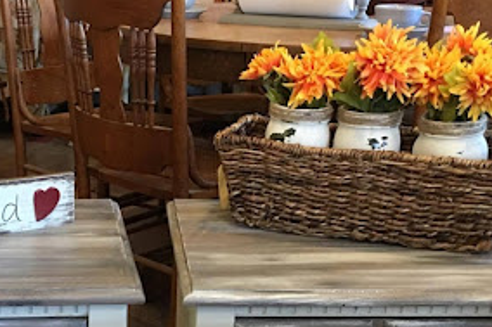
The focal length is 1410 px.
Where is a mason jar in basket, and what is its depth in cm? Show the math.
Pixel: (368, 130)
Opposite edges: (336, 128), (401, 132)
Size in the image = √((401 - 336)² + (132 - 128)²) = 65 px
Actual size ≈ 9.6 cm
Depth = focal length × actual size / size in the image = 1410 × 9.6 / 65 = 208.2 cm
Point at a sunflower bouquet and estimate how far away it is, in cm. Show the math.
Pixel: (300, 73)
Opposite edges: (239, 78), (347, 70)
Size in the image = √((347 - 239)² + (78 - 70)²) = 108 px
Actual size ≈ 16.2 cm
Depth = focal length × actual size / size in the image = 1410 × 16.2 / 108 = 211.5 cm
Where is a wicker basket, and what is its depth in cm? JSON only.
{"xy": [371, 191], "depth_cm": 208.6}
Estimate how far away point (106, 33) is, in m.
2.771
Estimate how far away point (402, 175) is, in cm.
205.1
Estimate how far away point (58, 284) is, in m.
1.965
